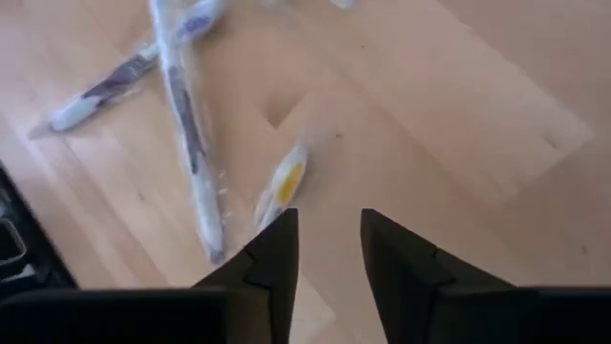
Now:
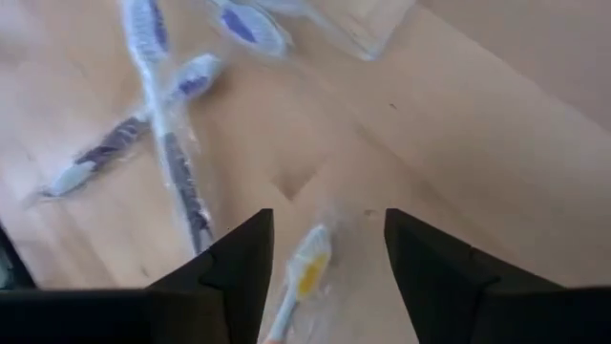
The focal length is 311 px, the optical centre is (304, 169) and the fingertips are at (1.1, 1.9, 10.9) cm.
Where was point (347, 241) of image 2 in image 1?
[320, 158]
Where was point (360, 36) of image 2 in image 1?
out of view
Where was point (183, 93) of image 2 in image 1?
[188, 31]
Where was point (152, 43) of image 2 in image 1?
out of view
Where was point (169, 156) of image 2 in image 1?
[173, 85]
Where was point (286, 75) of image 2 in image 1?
[278, 18]
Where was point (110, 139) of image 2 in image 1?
[116, 73]
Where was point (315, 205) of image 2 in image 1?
[296, 131]
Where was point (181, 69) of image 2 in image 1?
[187, 10]
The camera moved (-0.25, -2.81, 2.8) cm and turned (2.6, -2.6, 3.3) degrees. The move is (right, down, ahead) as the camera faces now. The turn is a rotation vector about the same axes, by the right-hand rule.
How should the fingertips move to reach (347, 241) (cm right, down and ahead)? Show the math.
In image 1: (320, 158)
Lens distortion: small
With the camera's turn undone = (320, 158) rotated by (-2.6, 2.6, -3.3) degrees = (334, 171)
Disparity in y = 171 - 241 = -70 px
Pixels from centre = 171 - 169 = 2 px
Depth = (focal length * move down - pixels from centre * move ahead) / disparity = (311 * (-2.81) - 2 * 2.8) / (-70) = (-873.91 - 5.6) / (-70) = -879.51 / (-70) = 12.6 cm
Right of the camera = (x - centre x) * depth / focal length = (347 - 304) * 12.6 / 311 = 1.7 cm
Down from the camera = (y - centre y) * depth / focal length = (241 - 169) * 12.6 / 311 = 2.9 cm
Offset = (right, down, depth) - fingertips = (1.7, 2.9, 12.6) - (1.1, 1.9, 10.9) = (0.6, 1.0, 1.7) cm
Between the fingers? maybe
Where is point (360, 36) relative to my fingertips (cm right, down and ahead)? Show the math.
In image 1: out of view, so can't triangulate
Depth ≈ 11.7 cm
Right of the camera = (x - centre x) * depth / focal length = (360 - 304) * 11.7 / 311 = 2.1 cm
Down from the camera = (y - centre y) * depth / focal length = (36 - 169) * 11.7 / 311 = -5.0 cm
Offset = (right, down, depth) - fingertips = (2.1, -5.0, 11.7) - (1.1, 1.9, 10.9) = (1.0, -6.9, 0.8) cm
Between the fingers? no
